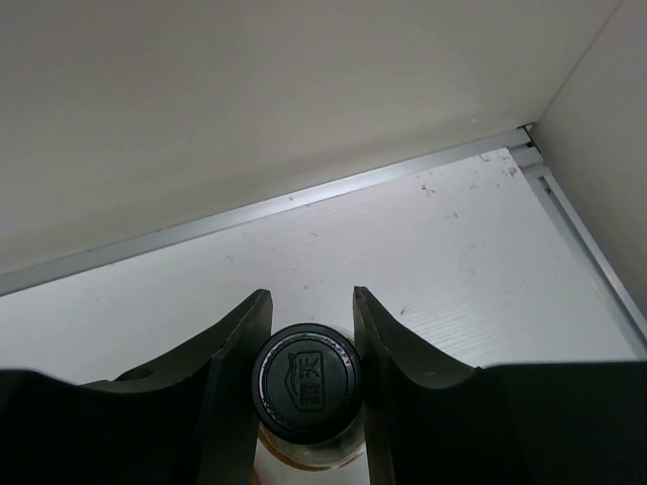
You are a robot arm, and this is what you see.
In camera coordinates, the surface at (344, 28) has a depth of 28.4 cm.
Of the surface at (560, 108) and the surface at (370, 371), the one in front from the camera's view is the surface at (370, 371).
The vector from the surface at (449, 73) to the surface at (370, 371) has a length of 34.4 cm.
